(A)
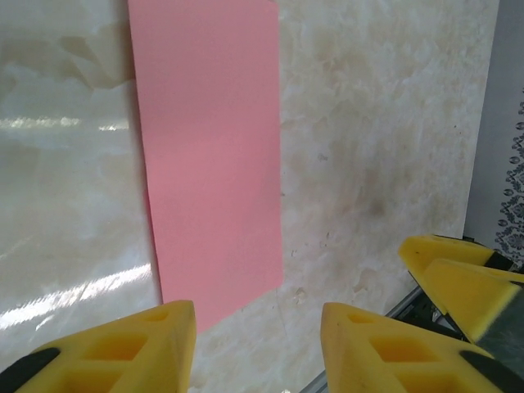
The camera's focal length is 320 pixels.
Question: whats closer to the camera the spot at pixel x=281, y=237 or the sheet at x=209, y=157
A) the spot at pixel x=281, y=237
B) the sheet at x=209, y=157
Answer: B

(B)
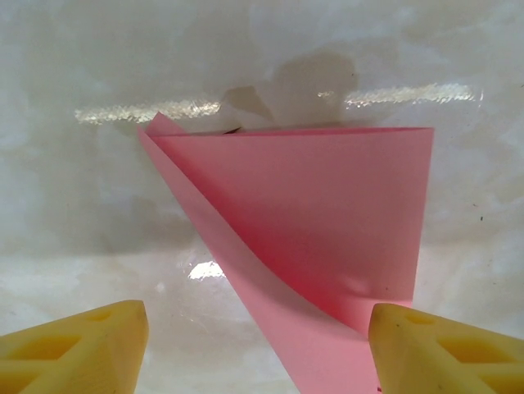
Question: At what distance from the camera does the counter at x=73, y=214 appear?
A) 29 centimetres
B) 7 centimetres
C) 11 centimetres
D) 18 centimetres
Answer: C

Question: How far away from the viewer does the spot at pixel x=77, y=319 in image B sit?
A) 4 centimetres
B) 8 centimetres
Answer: B

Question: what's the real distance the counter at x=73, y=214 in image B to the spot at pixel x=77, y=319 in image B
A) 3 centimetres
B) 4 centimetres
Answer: B

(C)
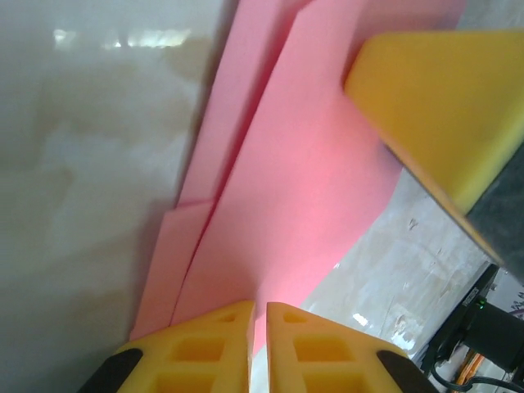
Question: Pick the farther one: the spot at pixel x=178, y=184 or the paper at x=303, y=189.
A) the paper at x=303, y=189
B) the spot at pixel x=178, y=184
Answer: A

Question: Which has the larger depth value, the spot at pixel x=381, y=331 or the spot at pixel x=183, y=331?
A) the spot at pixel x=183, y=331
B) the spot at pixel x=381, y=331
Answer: B

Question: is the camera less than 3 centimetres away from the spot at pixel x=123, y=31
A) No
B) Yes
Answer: A

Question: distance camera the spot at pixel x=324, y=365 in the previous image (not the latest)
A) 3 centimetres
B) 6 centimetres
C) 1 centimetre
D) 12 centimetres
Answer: D

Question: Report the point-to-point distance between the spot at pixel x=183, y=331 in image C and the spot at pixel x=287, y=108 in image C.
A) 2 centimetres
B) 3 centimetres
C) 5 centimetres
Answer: C

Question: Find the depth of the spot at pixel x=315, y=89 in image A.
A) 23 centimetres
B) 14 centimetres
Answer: A

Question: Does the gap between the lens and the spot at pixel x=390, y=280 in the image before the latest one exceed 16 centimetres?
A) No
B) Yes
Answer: A

